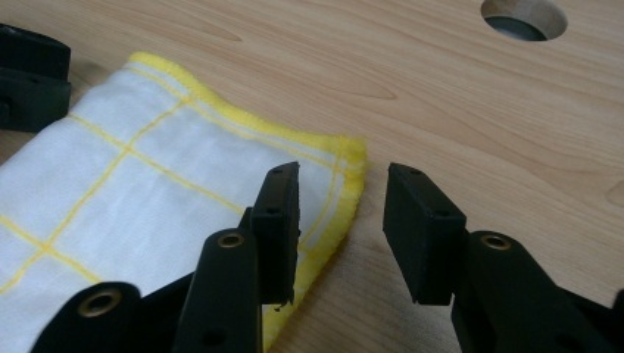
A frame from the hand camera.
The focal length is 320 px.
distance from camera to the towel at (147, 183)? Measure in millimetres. Close to 125 millimetres.
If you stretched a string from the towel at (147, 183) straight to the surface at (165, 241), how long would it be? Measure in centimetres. I get 2.5 centimetres.
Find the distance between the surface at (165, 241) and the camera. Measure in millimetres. Roughly 117 millimetres from the viewpoint.
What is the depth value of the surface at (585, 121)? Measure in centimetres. It's roughly 15.4 centimetres from the lens.
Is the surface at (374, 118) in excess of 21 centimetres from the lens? no
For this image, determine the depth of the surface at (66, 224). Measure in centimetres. I'd estimate 12.0 centimetres.
